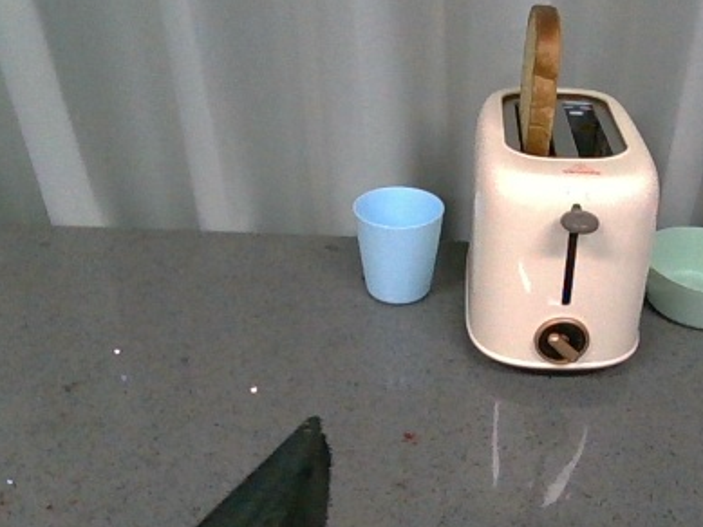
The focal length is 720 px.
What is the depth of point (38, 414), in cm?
50.8
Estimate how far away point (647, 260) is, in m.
0.526
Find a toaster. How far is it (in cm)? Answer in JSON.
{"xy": [566, 219], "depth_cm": 45.9}
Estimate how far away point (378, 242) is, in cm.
60.9
